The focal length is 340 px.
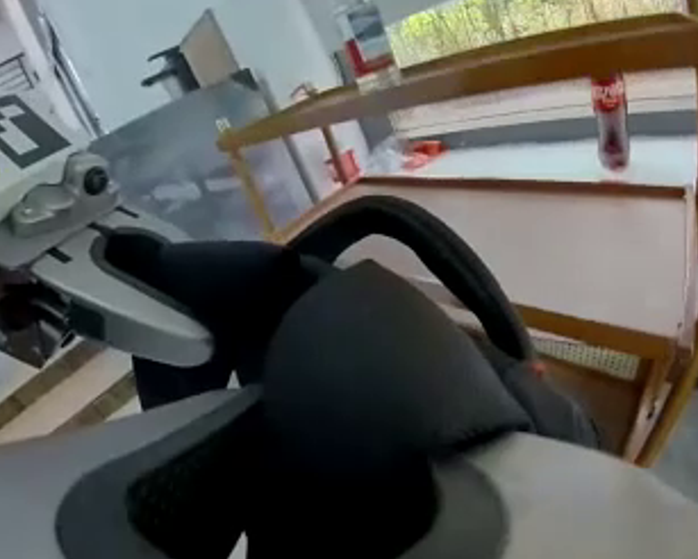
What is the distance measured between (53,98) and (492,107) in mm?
7369

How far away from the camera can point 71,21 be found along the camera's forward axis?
1.502 metres

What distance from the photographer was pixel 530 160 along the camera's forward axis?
0.735 meters

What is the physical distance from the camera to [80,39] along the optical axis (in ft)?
5.239

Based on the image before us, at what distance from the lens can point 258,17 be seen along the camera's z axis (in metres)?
0.767

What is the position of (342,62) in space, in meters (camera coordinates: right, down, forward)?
(-0.001, -0.681, 0.951)

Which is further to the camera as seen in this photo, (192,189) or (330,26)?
(330,26)

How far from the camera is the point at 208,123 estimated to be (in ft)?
2.393

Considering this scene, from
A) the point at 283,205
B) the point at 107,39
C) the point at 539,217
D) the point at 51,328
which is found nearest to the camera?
the point at 51,328

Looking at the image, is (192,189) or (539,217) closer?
(539,217)

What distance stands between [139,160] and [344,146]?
0.668 m

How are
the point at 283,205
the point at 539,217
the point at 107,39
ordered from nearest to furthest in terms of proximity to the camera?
1. the point at 539,217
2. the point at 283,205
3. the point at 107,39

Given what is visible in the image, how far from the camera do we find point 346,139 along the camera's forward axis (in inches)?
43.52

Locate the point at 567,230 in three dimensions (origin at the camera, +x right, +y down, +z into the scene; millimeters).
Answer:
(296, -55, 437)

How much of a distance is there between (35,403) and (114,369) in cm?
52.6

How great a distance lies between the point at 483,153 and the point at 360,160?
1.399ft

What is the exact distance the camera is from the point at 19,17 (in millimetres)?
3335

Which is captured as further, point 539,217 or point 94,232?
point 539,217

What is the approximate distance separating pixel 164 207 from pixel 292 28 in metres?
0.670

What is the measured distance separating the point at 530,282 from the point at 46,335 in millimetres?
446

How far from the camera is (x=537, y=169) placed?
0.692 metres

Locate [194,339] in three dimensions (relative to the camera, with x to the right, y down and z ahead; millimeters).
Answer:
(-68, 29, 145)

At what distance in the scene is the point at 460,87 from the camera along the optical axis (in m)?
0.251
